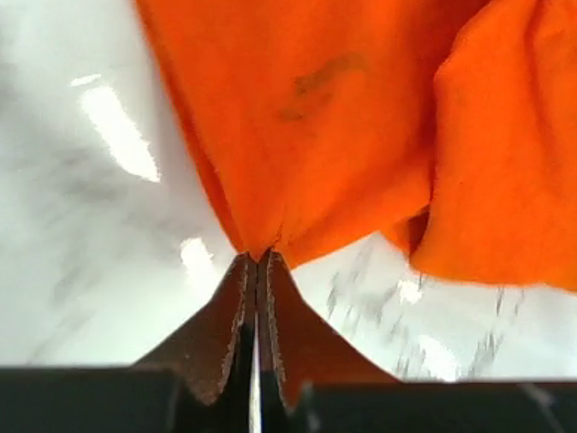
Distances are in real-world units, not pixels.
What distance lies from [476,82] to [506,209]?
0.041m

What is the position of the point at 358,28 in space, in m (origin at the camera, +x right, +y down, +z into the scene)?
(0.020, -0.055, 0.169)

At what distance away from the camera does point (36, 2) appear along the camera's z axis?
13.4cm

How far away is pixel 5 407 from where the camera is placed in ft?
0.106

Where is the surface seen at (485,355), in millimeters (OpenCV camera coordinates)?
(83, 58, 249)

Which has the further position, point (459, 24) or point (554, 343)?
point (554, 343)

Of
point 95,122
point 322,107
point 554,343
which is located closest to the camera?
point 95,122

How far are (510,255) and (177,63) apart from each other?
119 millimetres

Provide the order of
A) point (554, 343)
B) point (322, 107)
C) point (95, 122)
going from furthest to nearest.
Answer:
point (554, 343) → point (322, 107) → point (95, 122)

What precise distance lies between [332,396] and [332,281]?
6.57 inches

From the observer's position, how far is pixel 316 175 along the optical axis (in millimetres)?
170

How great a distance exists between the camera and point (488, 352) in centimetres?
24.9

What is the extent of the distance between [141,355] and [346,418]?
0.150m

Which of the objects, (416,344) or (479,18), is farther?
(416,344)

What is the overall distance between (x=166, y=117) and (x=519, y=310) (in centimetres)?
17.6

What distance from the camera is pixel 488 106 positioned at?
16.6 centimetres

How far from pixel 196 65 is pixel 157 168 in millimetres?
30

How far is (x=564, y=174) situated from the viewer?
0.177 meters

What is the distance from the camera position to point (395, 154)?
0.583ft

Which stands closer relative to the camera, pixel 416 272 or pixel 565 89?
pixel 565 89

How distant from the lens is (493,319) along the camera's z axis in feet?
0.806

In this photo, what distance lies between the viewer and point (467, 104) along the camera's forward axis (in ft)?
0.536

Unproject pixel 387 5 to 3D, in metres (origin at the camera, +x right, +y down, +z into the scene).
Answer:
(0.029, -0.063, 0.171)
